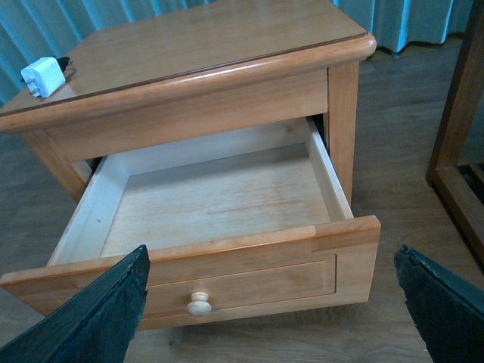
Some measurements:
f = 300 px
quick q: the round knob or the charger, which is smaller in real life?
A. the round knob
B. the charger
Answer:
A
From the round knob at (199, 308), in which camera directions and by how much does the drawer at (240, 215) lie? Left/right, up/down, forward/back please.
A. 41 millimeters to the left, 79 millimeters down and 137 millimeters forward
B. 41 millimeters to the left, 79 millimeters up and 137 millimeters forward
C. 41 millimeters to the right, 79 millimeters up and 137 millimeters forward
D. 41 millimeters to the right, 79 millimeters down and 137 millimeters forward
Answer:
C
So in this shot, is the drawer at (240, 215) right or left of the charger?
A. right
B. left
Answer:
A
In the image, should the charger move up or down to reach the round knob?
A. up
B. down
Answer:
B
